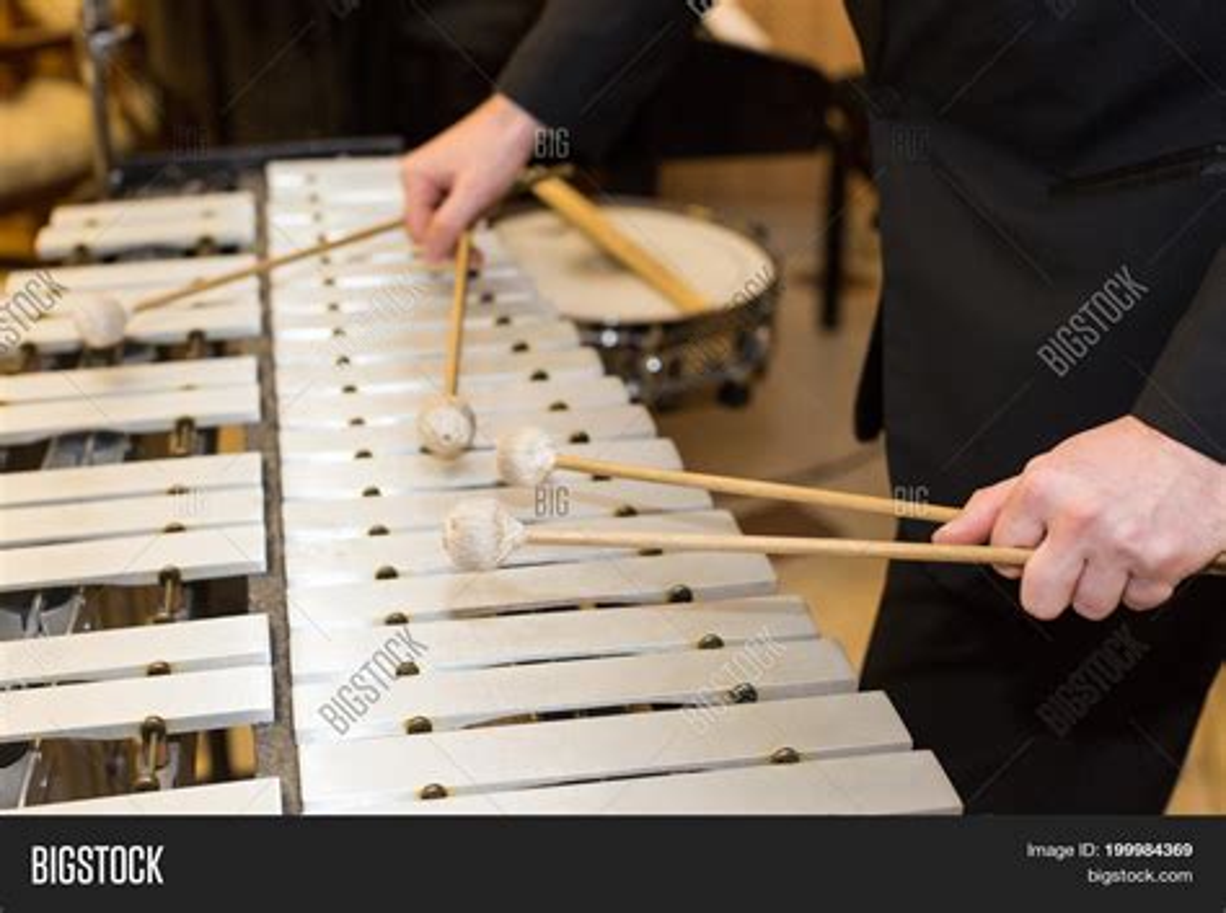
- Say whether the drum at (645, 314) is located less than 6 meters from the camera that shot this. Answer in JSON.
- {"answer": true}
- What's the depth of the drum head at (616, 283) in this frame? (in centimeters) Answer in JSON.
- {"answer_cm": 276.9}
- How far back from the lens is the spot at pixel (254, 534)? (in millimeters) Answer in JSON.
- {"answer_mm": 1782}
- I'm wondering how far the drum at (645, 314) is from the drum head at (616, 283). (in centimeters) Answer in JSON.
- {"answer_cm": 10.1}
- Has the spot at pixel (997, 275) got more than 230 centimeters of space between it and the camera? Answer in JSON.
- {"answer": false}
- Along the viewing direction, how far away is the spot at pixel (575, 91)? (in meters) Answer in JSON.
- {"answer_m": 2.102}
